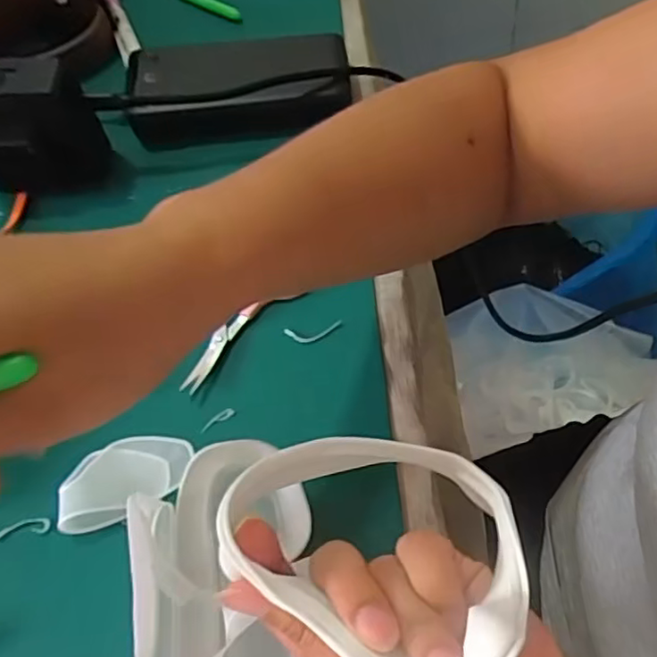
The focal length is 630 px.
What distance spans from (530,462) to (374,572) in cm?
32.6

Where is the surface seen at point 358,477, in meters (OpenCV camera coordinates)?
(0.020, 0.088, 0.362)

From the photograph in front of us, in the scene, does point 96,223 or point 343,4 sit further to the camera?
point 343,4

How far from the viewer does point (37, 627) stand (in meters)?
0.340

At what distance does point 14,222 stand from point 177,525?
0.868ft

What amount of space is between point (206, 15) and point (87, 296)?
44.6cm

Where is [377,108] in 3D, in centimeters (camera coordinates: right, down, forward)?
(2.7, -10.2, 30.8)

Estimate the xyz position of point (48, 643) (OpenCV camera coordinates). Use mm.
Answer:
(-135, 160, 337)

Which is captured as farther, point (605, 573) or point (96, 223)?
point (96, 223)

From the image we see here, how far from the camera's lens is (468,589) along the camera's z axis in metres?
0.218

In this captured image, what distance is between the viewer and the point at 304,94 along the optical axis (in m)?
0.469

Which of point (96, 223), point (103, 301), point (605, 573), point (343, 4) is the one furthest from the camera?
point (343, 4)

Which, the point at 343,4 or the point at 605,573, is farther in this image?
the point at 343,4

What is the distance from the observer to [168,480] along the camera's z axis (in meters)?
0.365

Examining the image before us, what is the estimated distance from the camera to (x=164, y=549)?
31.0cm

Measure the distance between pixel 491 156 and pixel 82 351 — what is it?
21.3cm

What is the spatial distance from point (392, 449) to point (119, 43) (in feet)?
1.486

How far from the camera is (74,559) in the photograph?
0.353 meters

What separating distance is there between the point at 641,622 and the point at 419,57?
3.874ft

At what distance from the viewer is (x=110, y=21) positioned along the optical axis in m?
0.560

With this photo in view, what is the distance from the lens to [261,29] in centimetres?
57.8

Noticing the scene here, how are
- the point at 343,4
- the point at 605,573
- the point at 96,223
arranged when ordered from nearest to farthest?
the point at 605,573 → the point at 96,223 → the point at 343,4

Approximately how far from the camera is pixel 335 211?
25.6 centimetres
